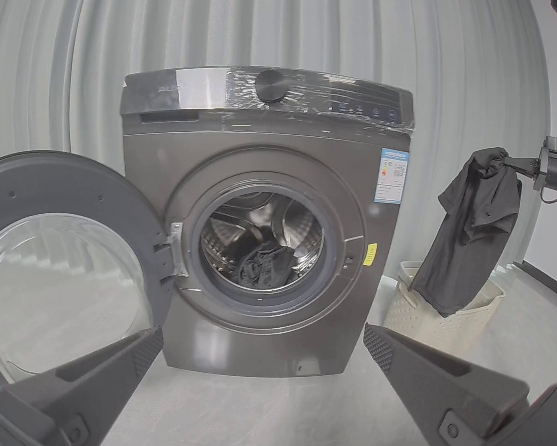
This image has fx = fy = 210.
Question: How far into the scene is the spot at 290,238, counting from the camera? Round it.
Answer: 30 inches

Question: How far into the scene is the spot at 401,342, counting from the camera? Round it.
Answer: 3 inches

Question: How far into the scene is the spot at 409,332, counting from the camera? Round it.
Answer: 24 inches

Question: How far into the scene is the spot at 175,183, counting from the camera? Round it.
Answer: 15 inches

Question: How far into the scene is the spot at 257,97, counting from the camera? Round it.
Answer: 13 inches

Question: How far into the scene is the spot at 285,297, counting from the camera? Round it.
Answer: 21 inches

